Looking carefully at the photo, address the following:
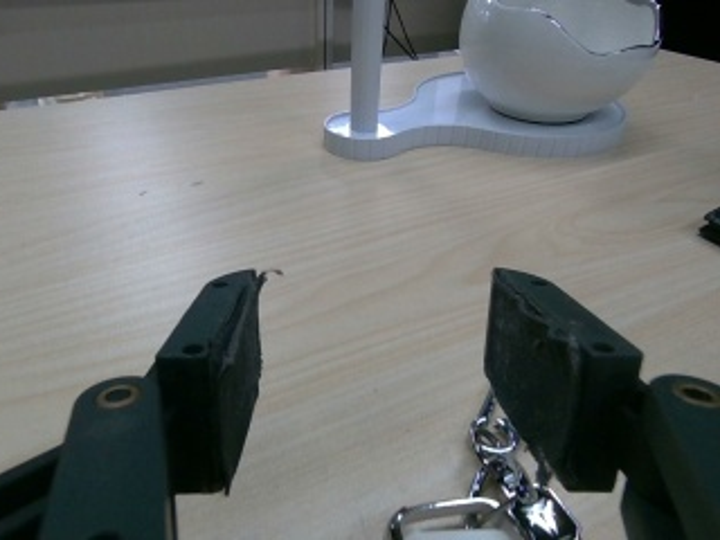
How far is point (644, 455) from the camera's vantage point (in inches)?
2.68

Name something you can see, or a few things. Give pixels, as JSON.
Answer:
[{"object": "chain links", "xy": [505, 451]}]

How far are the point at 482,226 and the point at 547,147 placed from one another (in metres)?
0.12

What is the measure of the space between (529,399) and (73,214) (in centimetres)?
26.4

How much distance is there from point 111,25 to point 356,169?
48.50 inches

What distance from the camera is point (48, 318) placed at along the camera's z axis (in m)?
0.20

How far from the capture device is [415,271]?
0.783ft

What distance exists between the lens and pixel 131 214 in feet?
0.87

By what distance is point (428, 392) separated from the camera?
0.18 m

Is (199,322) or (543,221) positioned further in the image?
(543,221)

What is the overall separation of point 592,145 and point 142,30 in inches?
50.89

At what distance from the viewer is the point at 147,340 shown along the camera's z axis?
0.628 feet

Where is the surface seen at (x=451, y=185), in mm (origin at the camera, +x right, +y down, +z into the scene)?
(57, -54, 313)

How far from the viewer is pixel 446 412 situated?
17.3cm

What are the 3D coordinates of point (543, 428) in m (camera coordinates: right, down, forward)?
(0.030, 0.026, 0.082)

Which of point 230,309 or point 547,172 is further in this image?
point 547,172

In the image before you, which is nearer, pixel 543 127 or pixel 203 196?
pixel 203 196

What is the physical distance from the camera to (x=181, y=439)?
0.07 meters
